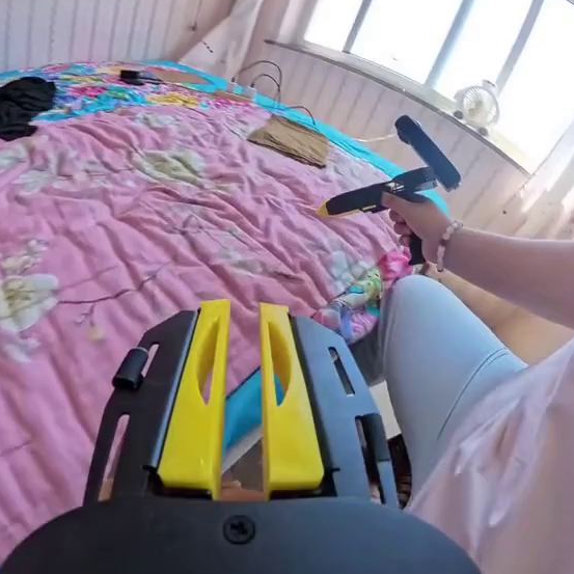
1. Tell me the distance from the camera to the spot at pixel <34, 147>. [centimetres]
39.1 centimetres.
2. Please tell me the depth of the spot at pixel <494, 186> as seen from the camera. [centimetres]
125.6 centimetres.
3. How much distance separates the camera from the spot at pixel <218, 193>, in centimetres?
47.0 centimetres.
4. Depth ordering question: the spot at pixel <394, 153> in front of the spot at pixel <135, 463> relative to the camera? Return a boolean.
False
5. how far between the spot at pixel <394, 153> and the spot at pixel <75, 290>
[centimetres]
168.4 centimetres.
